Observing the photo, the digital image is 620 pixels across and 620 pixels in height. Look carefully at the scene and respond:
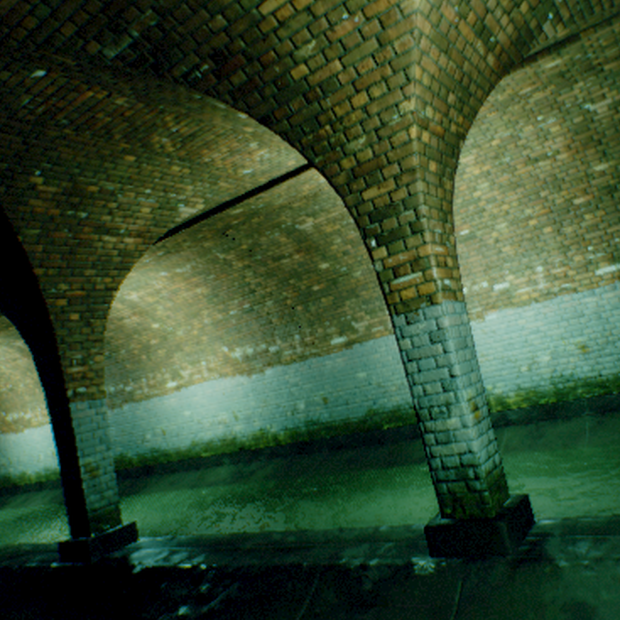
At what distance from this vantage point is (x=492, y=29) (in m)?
4.09

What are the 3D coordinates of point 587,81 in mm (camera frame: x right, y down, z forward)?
(3475, -2856, 6318)

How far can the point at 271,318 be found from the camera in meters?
11.4

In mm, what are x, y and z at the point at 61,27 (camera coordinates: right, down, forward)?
(-1740, -2015, 4009)

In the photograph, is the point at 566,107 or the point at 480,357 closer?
the point at 566,107

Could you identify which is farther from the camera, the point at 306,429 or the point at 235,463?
the point at 235,463

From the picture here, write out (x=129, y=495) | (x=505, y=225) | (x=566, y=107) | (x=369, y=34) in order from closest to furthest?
(x=369, y=34) < (x=566, y=107) < (x=505, y=225) < (x=129, y=495)

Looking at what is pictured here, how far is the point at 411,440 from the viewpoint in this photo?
9474 millimetres

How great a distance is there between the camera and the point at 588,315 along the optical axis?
25.5ft

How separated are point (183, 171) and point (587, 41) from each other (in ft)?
16.0

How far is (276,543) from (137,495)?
28.7 ft

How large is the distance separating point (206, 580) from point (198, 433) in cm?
815

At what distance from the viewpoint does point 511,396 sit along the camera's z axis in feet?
28.1

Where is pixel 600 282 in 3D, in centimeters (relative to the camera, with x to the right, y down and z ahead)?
(436, -41, 763)

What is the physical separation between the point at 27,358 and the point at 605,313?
49.2 feet

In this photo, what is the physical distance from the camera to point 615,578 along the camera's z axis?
9.99 ft

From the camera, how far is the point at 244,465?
11.9m

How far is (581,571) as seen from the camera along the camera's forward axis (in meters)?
3.19

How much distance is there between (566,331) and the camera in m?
7.98

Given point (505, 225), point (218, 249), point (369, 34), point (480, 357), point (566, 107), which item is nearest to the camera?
point (369, 34)

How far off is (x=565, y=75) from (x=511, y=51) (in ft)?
6.70

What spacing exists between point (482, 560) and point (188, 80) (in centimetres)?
413
